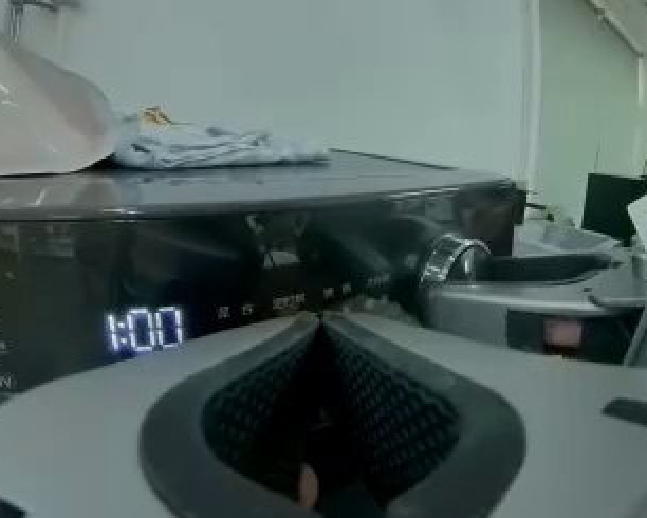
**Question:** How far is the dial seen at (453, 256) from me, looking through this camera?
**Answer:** Roughly 18.7 cm

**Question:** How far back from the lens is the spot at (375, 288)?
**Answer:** Roughly 18.0 cm

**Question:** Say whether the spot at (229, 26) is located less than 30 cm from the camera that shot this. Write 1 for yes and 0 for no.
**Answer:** 0

